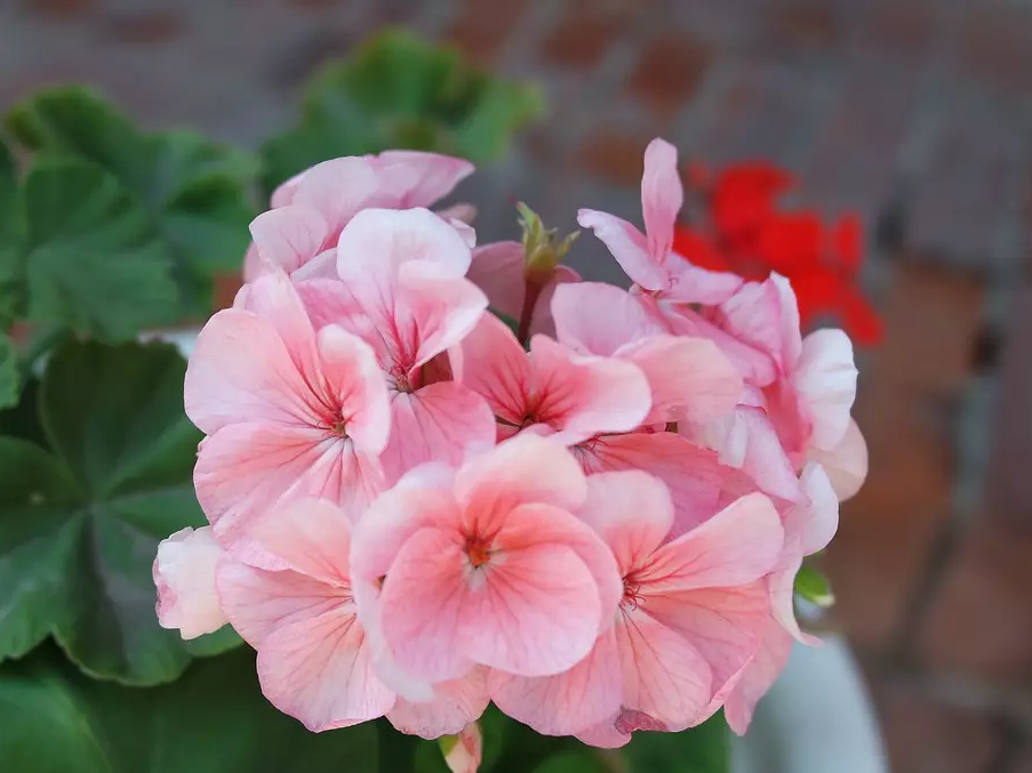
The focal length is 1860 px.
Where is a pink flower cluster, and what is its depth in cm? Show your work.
Location: (506, 468)
Opposite edges: (190, 416), (834, 509)
Apparent size = √((834 − 190)² + (509 − 416)²) = 651 px
True size ≈ 9.4 cm
Depth = focal length × true size ÷ apparent size = 1860 × 9.4 ÷ 651 = 26.9 cm
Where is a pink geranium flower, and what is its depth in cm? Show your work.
Location: (660, 616)
Opposite edges: (575, 733), (748, 496)
Apparent size = √((748 − 575)² + (733 − 496)²) = 293 px
True size ≈ 4.2 cm
Depth = focal length × true size ÷ apparent size = 1860 × 4.2 ÷ 293 = 26.7 cm
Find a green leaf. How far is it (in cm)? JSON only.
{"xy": [62, 521], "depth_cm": 35.2}
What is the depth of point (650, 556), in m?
0.26
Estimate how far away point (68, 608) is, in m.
0.33
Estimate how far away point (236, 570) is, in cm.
26.8
